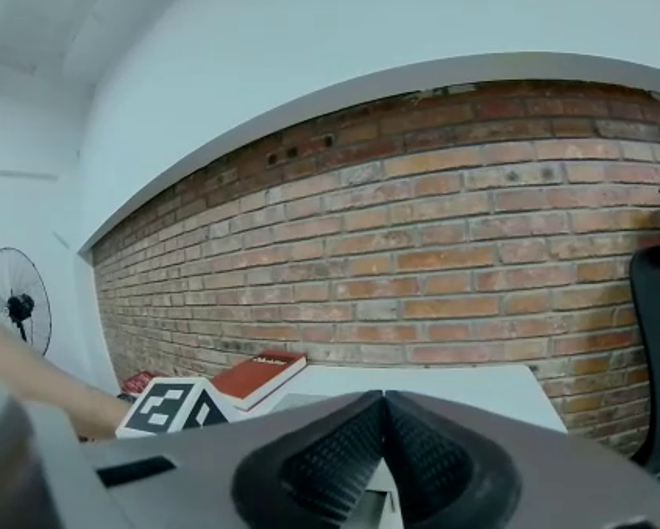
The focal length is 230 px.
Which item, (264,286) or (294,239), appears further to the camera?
(264,286)

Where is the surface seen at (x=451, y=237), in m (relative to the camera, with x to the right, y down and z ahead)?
(0.263, -0.060, 0.466)

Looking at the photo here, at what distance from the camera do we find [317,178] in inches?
24.21

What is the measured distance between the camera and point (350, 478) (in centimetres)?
7.6

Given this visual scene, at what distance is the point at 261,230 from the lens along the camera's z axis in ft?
2.341

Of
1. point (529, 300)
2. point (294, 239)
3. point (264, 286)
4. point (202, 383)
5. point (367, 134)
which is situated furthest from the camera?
point (264, 286)

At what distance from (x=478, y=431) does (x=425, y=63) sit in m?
0.546

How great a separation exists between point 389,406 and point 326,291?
0.527 meters

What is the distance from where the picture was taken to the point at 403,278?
52.5cm

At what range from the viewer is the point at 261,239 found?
0.716 meters

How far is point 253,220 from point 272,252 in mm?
120

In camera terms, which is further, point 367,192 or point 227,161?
point 227,161

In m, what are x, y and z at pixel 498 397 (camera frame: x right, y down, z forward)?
(0.299, 0.253, 0.328)

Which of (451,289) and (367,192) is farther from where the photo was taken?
(367,192)

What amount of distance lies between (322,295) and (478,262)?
1.300 feet

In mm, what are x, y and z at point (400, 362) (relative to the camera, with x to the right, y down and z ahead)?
(166, 246, 540)

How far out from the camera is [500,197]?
40.8cm

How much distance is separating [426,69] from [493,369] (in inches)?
26.15

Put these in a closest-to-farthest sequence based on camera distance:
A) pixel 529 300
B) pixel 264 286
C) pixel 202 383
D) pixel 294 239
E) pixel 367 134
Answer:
pixel 202 383 < pixel 529 300 < pixel 367 134 < pixel 294 239 < pixel 264 286

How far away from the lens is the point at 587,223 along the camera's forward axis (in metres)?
0.312

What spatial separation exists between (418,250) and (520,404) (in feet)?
1.237

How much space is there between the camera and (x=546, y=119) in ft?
1.094

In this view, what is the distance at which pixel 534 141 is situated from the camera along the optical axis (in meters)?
0.356
